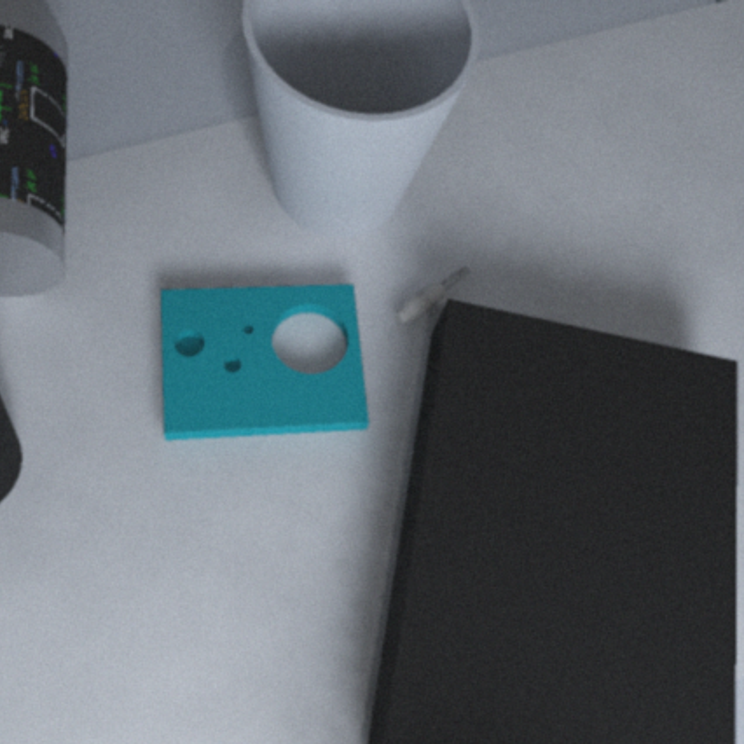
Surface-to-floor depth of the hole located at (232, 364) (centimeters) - 0.5 cm
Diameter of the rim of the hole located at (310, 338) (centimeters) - 3.3 cm
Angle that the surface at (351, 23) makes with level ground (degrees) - 82 degrees
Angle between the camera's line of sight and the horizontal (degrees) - 65 degrees
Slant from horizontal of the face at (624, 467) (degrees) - 0 degrees
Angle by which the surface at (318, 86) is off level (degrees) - 82 degrees
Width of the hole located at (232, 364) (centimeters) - 0.8 cm
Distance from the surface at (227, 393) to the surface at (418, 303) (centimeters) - 9.5 cm
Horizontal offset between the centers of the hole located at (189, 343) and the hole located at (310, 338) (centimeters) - 5.2 cm
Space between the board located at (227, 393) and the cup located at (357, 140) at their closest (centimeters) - 2.8 cm
